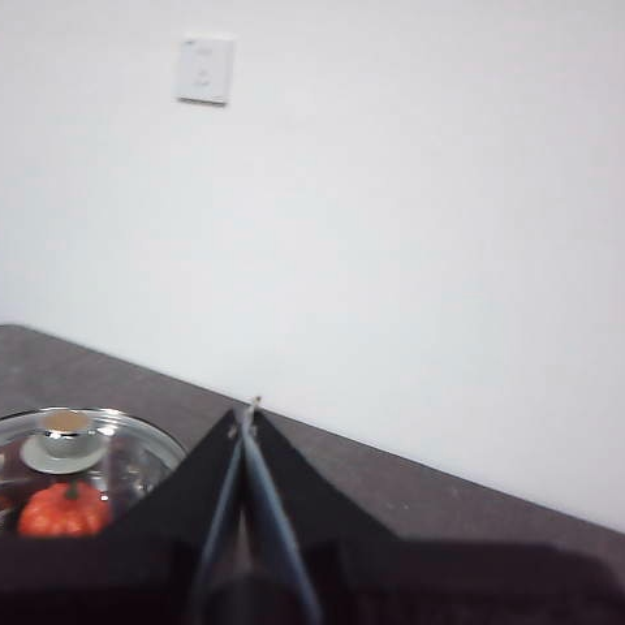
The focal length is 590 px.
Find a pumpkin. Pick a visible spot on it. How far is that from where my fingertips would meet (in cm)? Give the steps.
Where the fingertips would meet: at (242, 423), depth ≈ 13.4 cm
Pumpkin: at (65, 512), depth ≈ 53.1 cm
Forward = object depth − fingertip depth = 53.1 − 13.4 = 39.7 cm
Right of the fingertips ≈ -16.0 cm
Down from the fingertips ≈ 15.6 cm
Total distance = √(forward² + right² + down²) = √(39.7² + (-16.0)² + 15.6²) = 45.6 cm
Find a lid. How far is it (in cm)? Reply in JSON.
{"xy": [52, 473], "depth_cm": 48.4}
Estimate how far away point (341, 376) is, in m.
0.89
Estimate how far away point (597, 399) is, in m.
0.74
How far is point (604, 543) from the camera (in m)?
0.73
